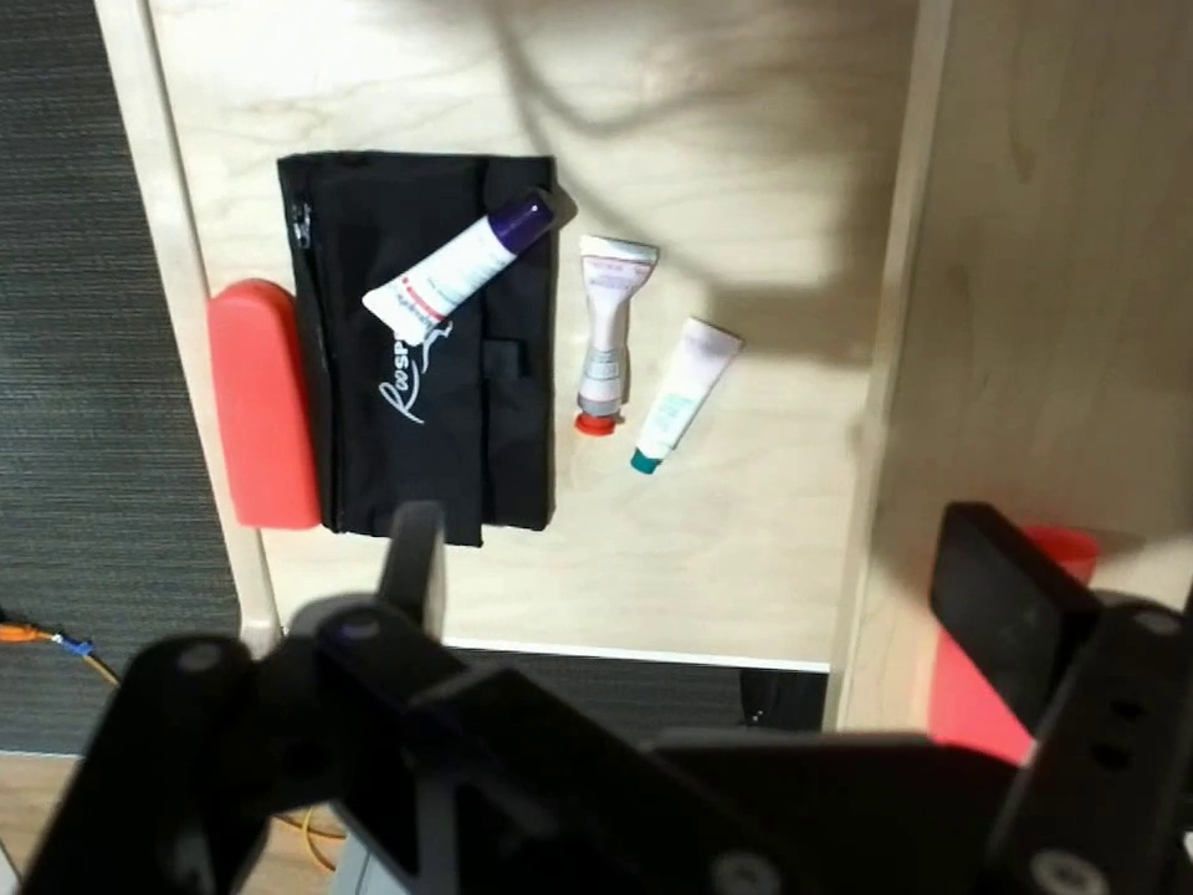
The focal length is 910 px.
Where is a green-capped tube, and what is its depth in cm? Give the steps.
Position in the image: (687, 390)
Edge pixels: (650, 473), (716, 328)
Size in the image = √((716 − 650)² + (473 − 328)²) = 159 px
True size ≈ 6.7 cm
Depth = focal length × true size ÷ size in the image = 910 × 6.7 ÷ 159 = 38.3 cm
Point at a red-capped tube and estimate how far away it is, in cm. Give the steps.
Position in the image: (610, 331)
Edge pixels: (615, 428), (619, 241)
Size in the image = √((619 − 615)² + (428 − 241)²) = 187 px
True size ≈ 7.7 cm
Depth = focal length × true size ÷ size in the image = 910 × 7.7 ÷ 187 = 37.5 cm
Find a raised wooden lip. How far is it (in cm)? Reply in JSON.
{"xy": [190, 249], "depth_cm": 37.5}
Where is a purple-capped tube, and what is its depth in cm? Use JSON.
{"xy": [450, 281], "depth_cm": 34.3}
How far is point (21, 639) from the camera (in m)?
1.52
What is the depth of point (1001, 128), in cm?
24.8
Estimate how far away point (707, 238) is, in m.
0.35
